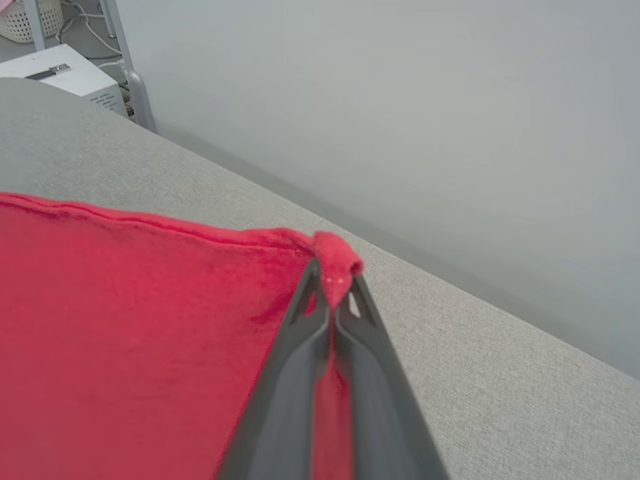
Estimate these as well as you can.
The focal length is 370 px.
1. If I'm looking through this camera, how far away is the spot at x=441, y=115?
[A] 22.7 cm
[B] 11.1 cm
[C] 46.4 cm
C
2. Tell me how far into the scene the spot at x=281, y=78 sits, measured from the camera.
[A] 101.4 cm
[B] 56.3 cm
B
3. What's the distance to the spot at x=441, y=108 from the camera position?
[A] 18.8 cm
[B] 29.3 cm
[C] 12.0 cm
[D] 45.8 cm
D
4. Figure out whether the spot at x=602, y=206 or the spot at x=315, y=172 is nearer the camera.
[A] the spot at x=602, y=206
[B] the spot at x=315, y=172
A
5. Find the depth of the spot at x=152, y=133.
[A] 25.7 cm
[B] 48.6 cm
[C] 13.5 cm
B
